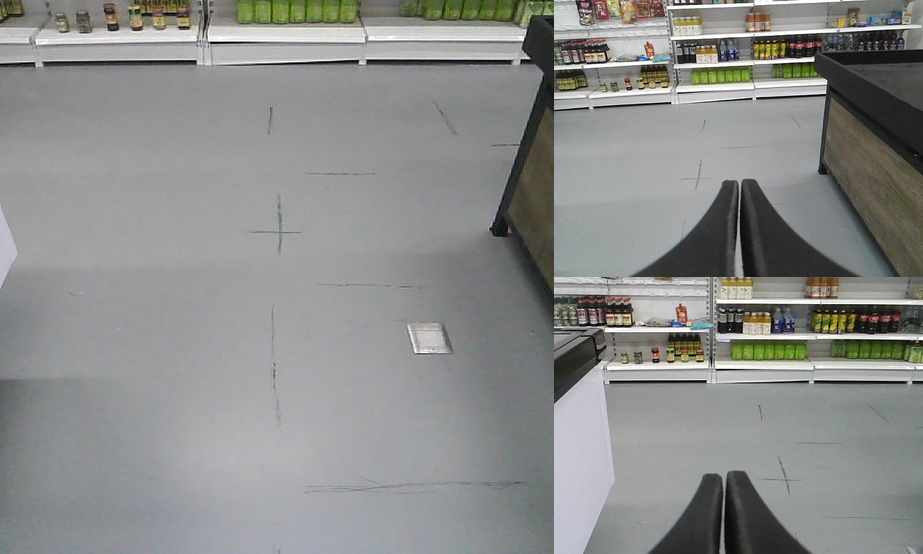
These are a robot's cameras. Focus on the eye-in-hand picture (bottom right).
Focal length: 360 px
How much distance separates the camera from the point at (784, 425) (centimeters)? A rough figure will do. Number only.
247

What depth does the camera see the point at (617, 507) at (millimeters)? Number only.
1606

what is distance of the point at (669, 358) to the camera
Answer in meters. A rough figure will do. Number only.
3.24

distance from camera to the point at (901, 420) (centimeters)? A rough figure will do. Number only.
260

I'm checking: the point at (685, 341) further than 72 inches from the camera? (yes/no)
Yes

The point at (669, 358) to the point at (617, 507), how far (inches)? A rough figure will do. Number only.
74

